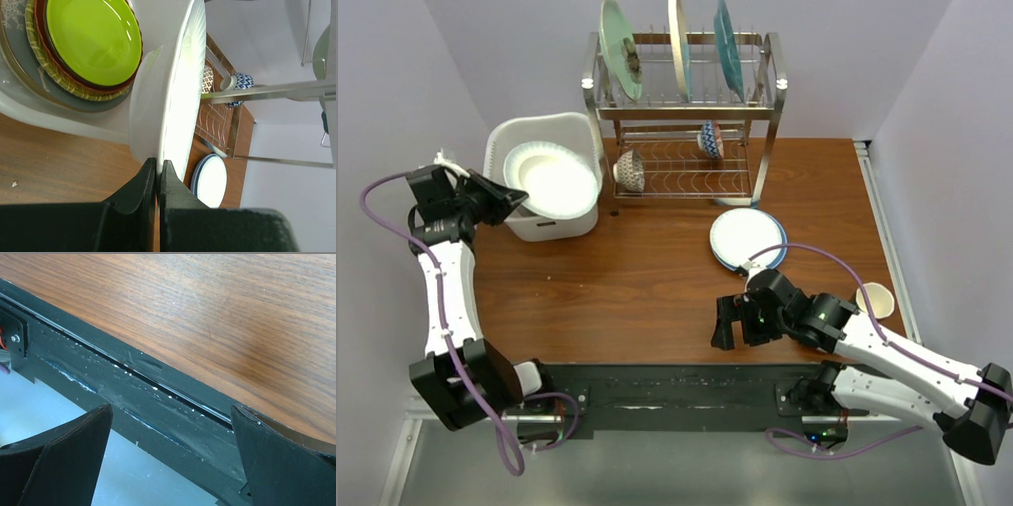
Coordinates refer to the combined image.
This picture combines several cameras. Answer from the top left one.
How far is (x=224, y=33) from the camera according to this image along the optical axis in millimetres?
571

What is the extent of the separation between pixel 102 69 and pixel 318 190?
0.943 meters

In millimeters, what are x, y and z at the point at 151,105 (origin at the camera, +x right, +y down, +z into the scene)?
(-14, -15, 142)

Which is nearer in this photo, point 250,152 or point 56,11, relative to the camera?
point 56,11

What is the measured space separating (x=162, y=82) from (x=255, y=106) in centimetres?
88.0

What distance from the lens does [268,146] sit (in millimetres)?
1017

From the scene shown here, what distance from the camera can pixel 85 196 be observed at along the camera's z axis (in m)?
0.368

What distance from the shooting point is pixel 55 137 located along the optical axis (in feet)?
1.070

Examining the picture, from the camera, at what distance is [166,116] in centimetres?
12.1

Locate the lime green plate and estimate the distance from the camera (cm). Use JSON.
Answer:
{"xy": [94, 42], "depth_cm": 29.1}

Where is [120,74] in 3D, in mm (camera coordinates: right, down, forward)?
(-80, -84, 323)

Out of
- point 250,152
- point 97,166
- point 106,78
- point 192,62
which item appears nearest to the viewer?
point 192,62

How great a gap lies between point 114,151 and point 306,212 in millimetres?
836

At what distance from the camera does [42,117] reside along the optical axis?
0.186 m

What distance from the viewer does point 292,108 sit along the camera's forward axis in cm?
85.4

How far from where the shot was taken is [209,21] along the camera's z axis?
545mm

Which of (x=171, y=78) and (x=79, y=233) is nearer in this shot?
(x=79, y=233)

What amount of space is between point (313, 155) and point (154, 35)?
0.870 metres
